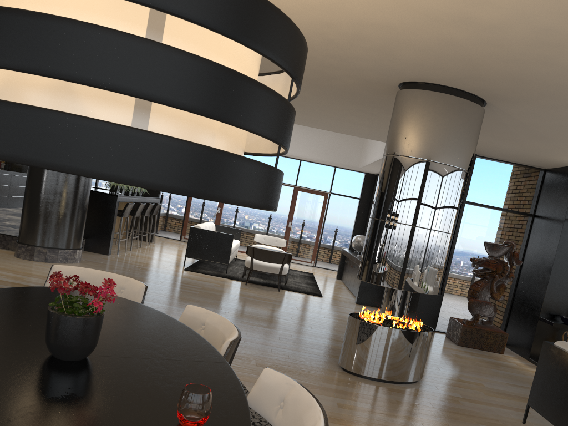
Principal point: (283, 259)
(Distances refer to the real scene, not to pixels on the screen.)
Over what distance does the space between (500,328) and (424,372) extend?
308cm

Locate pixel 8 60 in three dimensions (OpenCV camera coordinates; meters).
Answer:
(-0.30, -0.22, 0.53)

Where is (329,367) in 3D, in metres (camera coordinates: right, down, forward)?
(0.44, 1.04, 4.73)

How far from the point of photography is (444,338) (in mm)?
7223

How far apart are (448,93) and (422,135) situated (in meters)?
0.43

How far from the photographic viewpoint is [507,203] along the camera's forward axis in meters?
7.42

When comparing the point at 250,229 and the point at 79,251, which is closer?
the point at 79,251

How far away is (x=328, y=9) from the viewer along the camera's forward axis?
319cm

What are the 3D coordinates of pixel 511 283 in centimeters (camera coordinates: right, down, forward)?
(350, 36, 755)

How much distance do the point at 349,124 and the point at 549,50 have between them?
12.7ft

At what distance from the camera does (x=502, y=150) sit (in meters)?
6.54

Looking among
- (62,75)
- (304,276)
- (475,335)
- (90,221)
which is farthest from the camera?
(304,276)

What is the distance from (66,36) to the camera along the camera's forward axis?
0.52m

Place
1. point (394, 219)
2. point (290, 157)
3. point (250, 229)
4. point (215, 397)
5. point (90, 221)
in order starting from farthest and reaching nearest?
point (250, 229)
point (290, 157)
point (90, 221)
point (394, 219)
point (215, 397)

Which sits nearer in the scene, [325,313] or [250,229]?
[325,313]

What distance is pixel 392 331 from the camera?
14.8 feet

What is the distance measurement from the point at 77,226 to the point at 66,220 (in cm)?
21

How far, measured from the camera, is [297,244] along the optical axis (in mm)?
13137

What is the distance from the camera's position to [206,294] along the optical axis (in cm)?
698

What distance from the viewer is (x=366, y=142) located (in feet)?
39.0

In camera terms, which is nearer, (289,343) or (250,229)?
(289,343)

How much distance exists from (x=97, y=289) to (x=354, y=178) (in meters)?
11.9

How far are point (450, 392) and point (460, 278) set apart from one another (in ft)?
10.5
